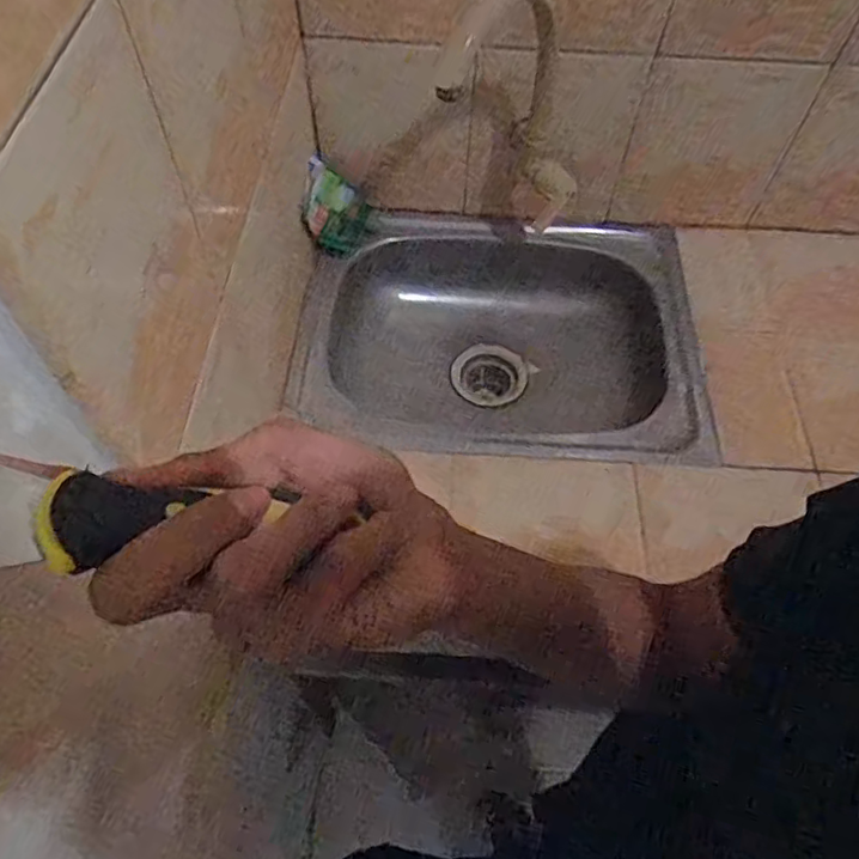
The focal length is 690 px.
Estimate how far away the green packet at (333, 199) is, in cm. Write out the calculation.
Endpoints: (306, 181), (371, 233)
Physical span ~ 10.9 cm
Apparent span = sqrt((371 - 306)**2 + (233 - 181)**2) = 83 px
Distance = focal length * physical span / apparent span = 690 * 10.9 / 83 = 90.6 cm
